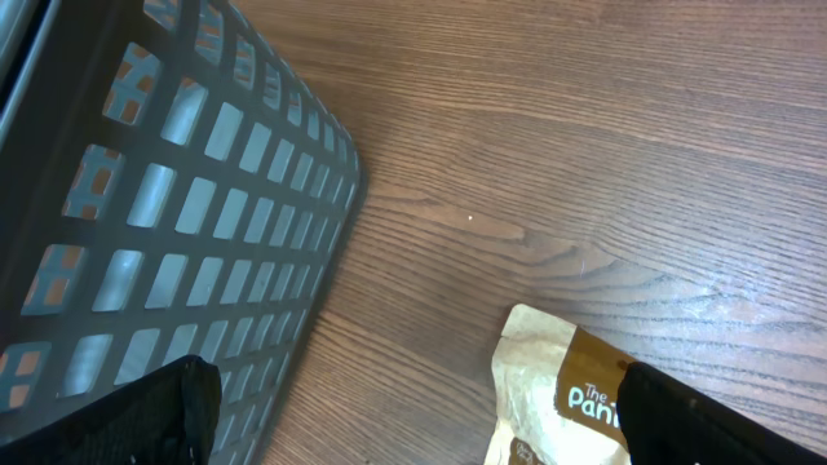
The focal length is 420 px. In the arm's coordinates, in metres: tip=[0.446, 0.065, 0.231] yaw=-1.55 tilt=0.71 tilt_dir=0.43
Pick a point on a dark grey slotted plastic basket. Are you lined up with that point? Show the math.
Dark grey slotted plastic basket: at (182, 176)
Spot straight below the gripper: (509, 335)
Error right in the image ≈ -0.113 m
Error up in the image ≈ 0.069 m
Image right, in the arm's axes = (cos(yaw), sin(yaw)) = (cos(-1.55), sin(-1.55)) = (0.021, -1.000)
Image up, in the arm's axes = (-sin(yaw), cos(yaw)) = (1.000, 0.021)
Move = error right · image right + error up · image up = -0.113 · (0.021, -1.000) + 0.069 · (1.000, 0.021) = (0.067, 0.114) m
Goal = tip + move = (0.446, 0.065) + (0.067, 0.114) = (0.513, 0.179) m
Length of the move = √(0.067² + 0.114²) = 0.132 m
Lined up (within 0.02 m)? 0.132 ≥ 0.02, so no
